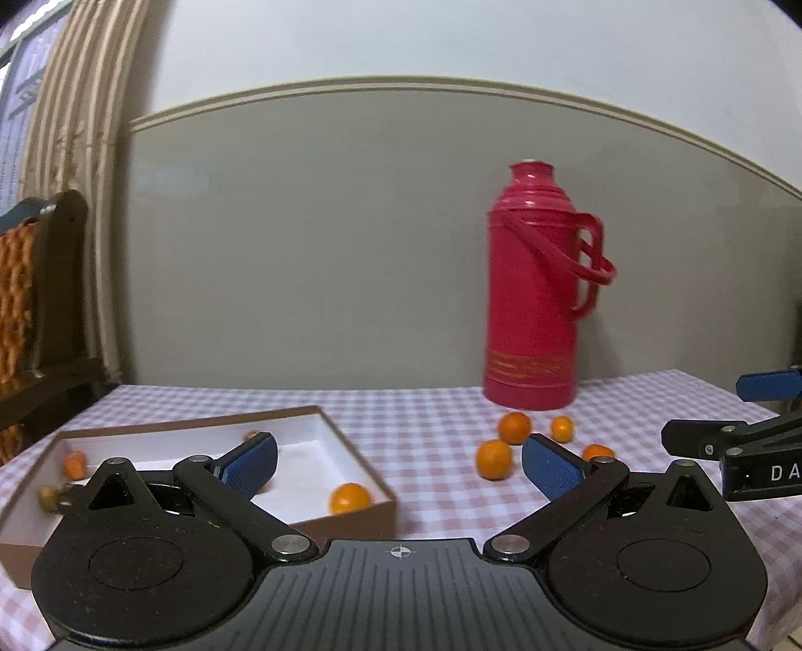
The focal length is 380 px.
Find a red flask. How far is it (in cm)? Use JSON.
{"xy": [536, 227], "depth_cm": 47.5}
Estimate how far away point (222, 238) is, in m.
0.606
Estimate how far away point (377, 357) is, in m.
0.658
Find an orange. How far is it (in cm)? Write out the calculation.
Position in the image: (494, 455)
Opposite edges: (475, 459), (512, 459)
Span in the image = 512 - 475 = 37 px
Real span ≈ 3.6 cm
Distance = focal length * real span / span in the image = 380 * 3.6 / 37 = 37.0 cm
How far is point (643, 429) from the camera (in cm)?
42.6
